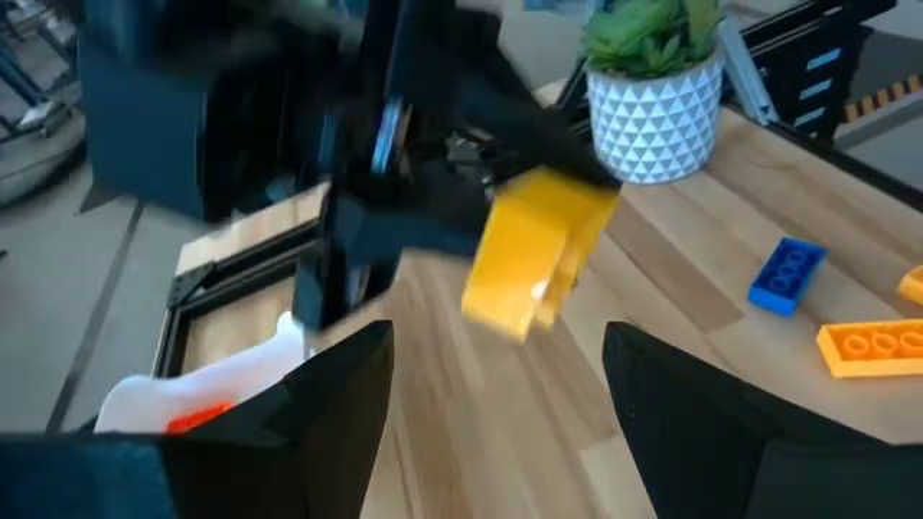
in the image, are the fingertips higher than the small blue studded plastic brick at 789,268 No
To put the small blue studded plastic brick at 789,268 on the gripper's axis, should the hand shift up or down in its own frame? Down
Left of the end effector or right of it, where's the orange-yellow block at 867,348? Right
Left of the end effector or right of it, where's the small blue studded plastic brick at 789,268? Right
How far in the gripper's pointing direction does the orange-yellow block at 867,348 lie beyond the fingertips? 0.179 m
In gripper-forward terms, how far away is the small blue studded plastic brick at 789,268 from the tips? 0.253 m
